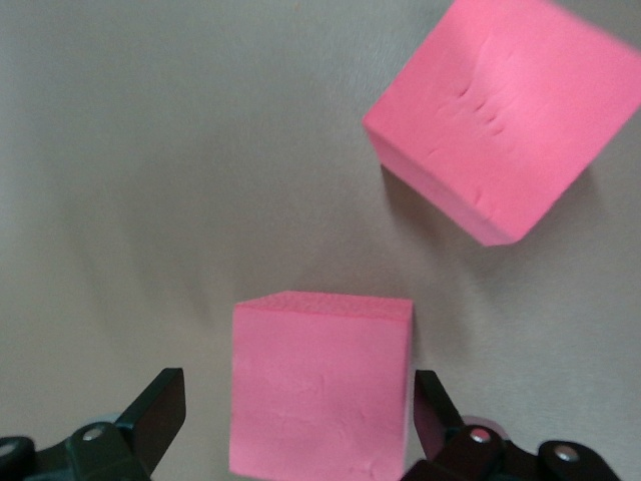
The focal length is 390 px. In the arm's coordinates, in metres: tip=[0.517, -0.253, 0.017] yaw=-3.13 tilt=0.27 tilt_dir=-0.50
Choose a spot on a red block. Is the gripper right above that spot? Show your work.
Red block: pixel (321, 397)
Spot straight below the gripper: (299, 391)
Offset right in the image ~ 0.019 m
Offset up in the image ~ 0.011 m
Image right, in the arm's axes = (cos(yaw), sin(yaw)) = (cos(-3.13), sin(-3.13)) = (-1.000, -0.012)
Image up, in the arm's axes = (-sin(yaw), cos(yaw)) = (0.012, -1.000)
Move = offset right * image right + offset up * image up = 0.019 * (-1.000, -0.012) + 0.011 * (0.012, -1.000) = (-0.019, -0.011) m
New position = tip + move = (0.517, -0.253) + (-0.019, -0.011) = (0.498, -0.264) m
Distance to move = sqrt((-0.019)**2 + (-0.011)**2) = 0.022 m
Lined up (within 0.02 m)? 0.022 >= 0.02, so no
